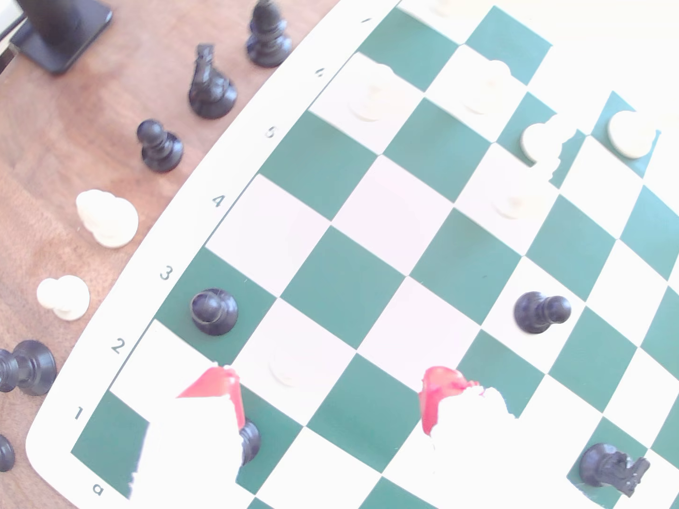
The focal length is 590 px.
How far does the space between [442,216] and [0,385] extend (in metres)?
0.188

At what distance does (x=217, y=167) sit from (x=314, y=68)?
0.060 metres

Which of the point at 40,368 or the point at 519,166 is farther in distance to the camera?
the point at 519,166

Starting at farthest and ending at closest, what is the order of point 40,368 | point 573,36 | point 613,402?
point 573,36 → point 613,402 → point 40,368

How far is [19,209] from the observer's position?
0.718 ft

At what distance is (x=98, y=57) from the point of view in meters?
0.234

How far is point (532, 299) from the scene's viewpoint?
0.224 m

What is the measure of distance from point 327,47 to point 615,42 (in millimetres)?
153

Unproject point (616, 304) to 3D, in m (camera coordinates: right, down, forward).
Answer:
(0.123, 0.022, 0.234)

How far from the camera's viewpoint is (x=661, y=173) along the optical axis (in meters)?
0.248

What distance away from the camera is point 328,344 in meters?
0.221

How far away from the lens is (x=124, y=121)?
230 mm

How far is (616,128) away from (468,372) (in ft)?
0.448

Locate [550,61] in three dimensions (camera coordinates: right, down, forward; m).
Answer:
(0.100, -0.095, 0.252)

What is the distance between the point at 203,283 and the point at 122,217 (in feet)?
0.136

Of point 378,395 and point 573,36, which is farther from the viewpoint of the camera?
point 573,36

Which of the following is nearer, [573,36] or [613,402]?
[613,402]

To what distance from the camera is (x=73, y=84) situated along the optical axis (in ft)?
0.756

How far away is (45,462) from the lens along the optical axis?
0.201 metres

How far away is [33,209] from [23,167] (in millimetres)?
22

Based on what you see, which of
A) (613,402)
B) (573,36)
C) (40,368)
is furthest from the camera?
(573,36)

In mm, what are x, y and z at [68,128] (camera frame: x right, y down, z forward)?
(-122, -57, 227)

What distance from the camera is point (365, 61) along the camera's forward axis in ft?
0.797
